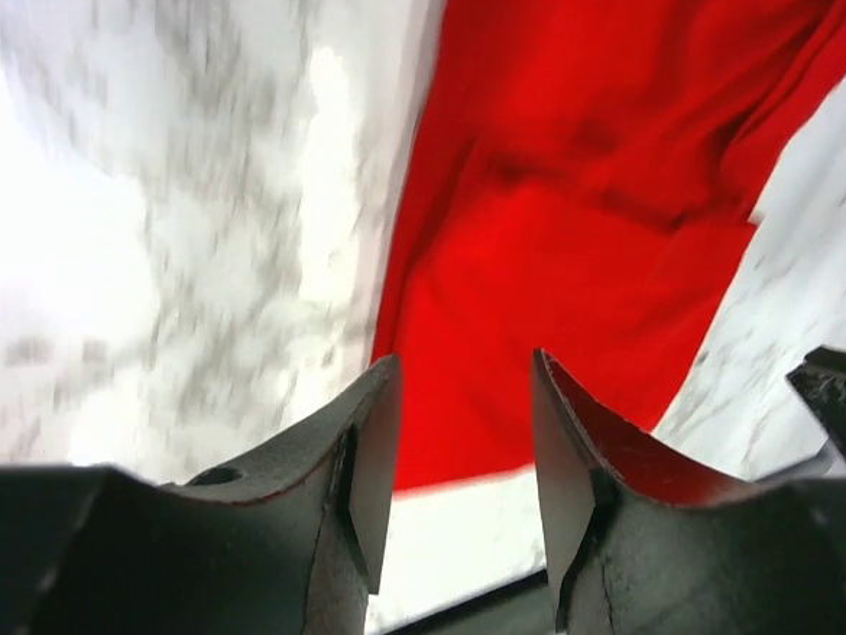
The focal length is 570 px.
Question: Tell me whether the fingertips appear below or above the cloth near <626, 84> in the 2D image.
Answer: below

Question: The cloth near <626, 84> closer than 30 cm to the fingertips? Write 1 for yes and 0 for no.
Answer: 1

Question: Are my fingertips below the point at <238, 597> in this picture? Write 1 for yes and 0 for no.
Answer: 0

